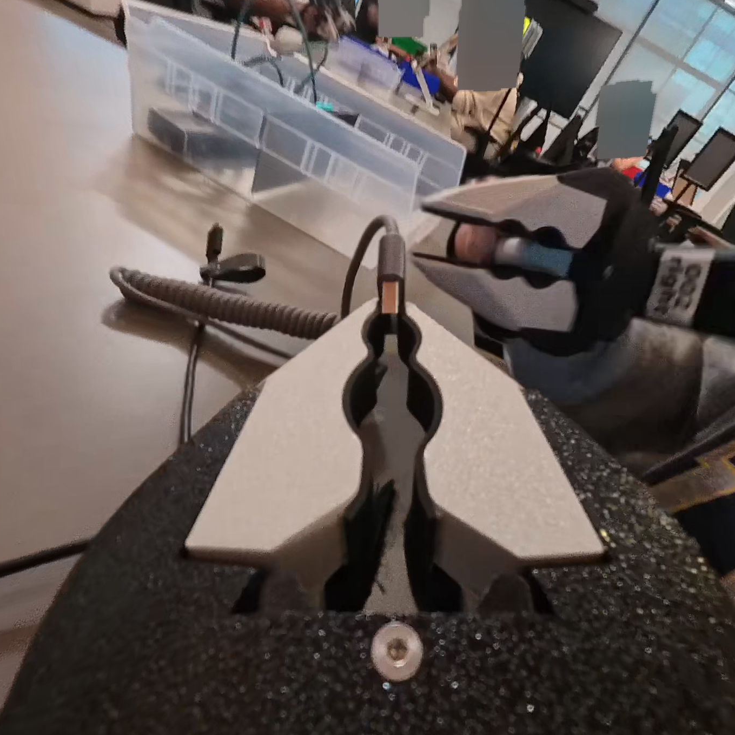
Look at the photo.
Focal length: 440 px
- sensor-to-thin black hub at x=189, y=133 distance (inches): 15.6
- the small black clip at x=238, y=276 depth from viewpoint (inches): 11.5
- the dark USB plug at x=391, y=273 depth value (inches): 5.1
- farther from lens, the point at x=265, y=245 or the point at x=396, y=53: point at x=396, y=53
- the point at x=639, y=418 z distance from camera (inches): 12.8
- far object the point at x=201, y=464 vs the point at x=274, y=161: point at x=274, y=161
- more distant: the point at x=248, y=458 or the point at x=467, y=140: point at x=467, y=140
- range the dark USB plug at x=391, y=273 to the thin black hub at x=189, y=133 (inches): 14.4
